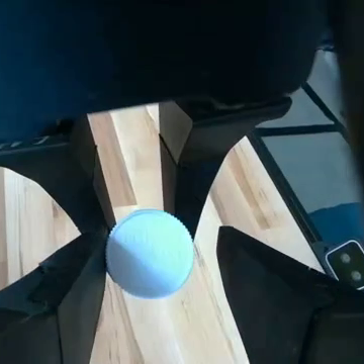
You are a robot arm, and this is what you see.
Need the left-right offset of the cap at (149,253) wrt the fingertips.
7 mm to the left
